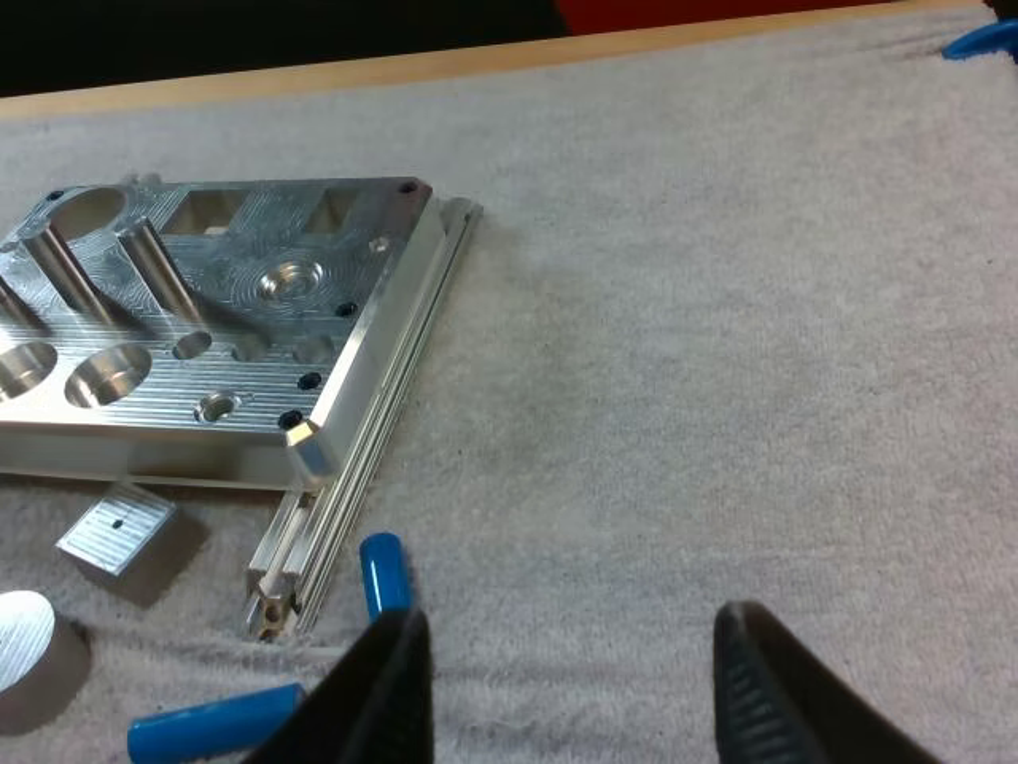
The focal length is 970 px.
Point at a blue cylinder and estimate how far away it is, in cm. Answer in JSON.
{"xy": [384, 564], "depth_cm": 39.5}
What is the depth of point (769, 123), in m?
0.59
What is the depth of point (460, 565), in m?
0.41
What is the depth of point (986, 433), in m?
0.40
